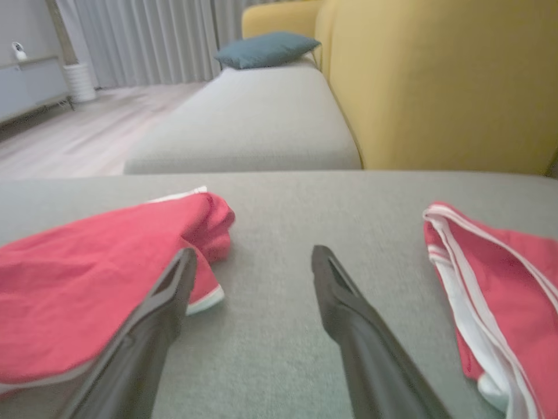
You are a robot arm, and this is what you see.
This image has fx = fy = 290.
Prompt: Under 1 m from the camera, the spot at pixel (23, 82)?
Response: Nope

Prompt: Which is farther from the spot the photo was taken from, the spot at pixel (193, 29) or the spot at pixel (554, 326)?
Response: spot at pixel (193, 29)

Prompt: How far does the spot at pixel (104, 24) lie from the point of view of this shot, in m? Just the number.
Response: 3.30

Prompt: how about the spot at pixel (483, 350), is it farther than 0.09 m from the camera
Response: Yep

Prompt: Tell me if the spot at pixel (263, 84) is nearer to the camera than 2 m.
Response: Yep

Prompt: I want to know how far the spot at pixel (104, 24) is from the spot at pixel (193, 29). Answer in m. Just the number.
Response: 1.10

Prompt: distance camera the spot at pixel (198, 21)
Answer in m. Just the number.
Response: 3.29

